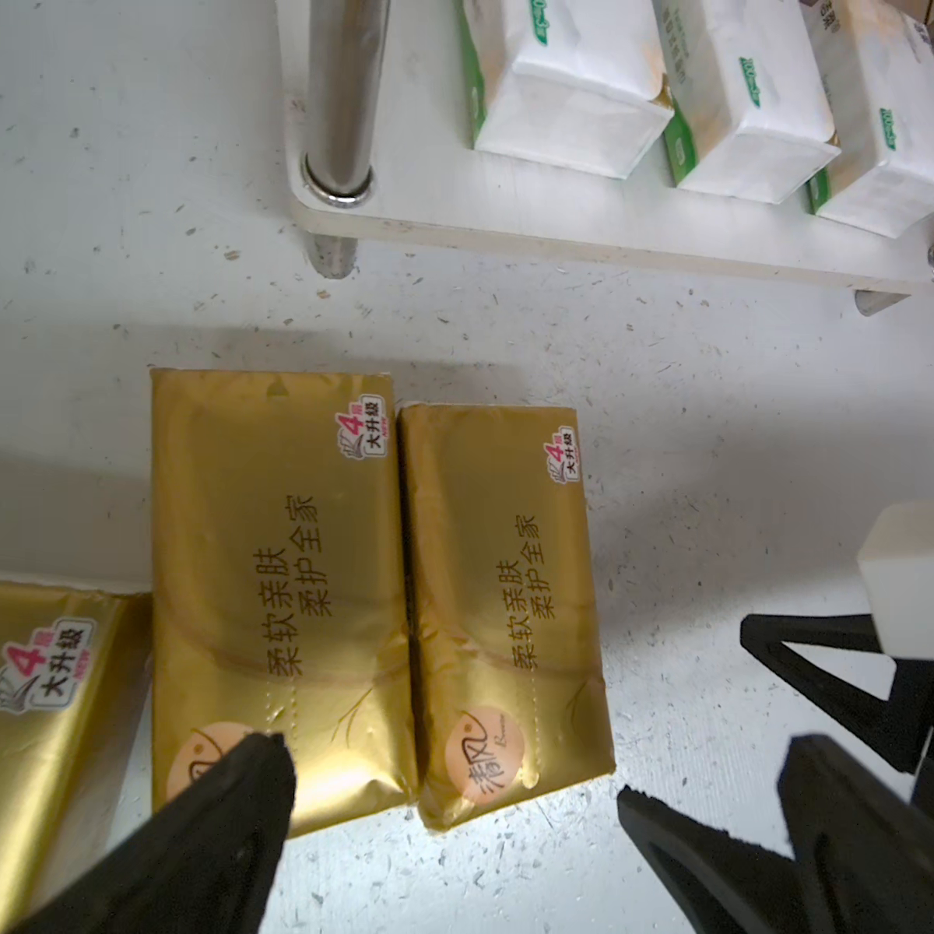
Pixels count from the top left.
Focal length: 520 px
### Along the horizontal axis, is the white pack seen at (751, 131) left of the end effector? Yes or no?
No.

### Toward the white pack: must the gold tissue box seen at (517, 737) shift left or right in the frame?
right

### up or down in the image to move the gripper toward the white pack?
up

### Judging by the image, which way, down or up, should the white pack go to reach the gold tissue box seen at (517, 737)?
down

